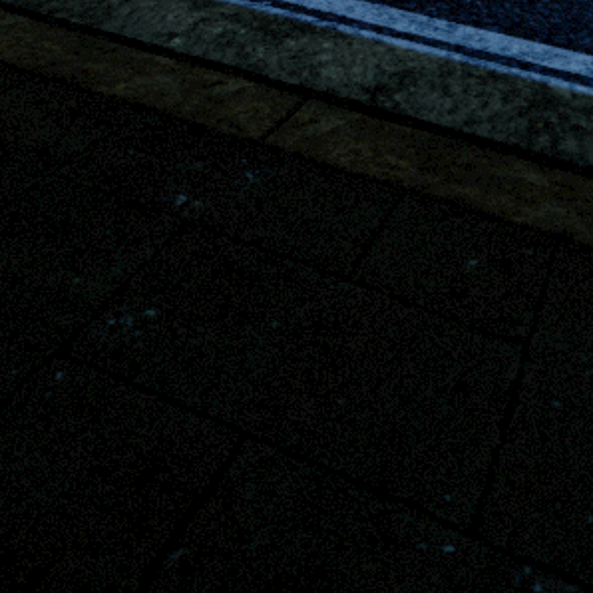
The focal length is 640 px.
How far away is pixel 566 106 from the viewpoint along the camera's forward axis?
75.6 inches

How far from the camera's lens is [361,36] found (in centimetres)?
226

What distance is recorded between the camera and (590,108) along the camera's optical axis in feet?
6.28

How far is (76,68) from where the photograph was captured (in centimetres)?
205

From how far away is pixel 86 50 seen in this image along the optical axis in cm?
213

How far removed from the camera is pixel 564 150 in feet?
5.92

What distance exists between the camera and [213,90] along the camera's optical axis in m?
1.95

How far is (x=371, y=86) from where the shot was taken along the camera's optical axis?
2.05m

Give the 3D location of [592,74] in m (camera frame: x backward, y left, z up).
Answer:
(-2.07, -1.05, 0.80)

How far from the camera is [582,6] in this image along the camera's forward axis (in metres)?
2.48
